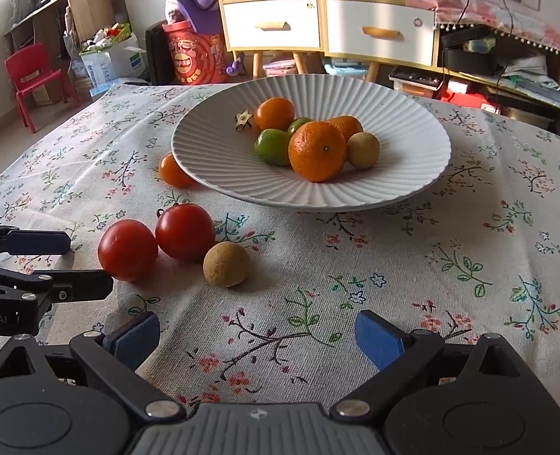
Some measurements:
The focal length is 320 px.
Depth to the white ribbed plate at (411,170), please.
The camera is 0.198 m from the white ribbed plate at (411,170).
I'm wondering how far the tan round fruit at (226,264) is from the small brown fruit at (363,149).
roughly 0.122 m
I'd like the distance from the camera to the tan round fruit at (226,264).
Close to 0.163 m.
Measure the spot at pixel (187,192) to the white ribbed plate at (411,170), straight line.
It comes to 0.164 m.
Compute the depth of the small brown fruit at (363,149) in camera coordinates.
The small brown fruit at (363,149) sits about 0.213 m away.
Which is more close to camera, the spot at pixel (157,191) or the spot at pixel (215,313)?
It's the spot at pixel (215,313).
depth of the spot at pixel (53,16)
It's roughly 1.237 m from the lens.
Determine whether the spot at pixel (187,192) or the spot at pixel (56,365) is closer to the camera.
The spot at pixel (56,365) is nearer.
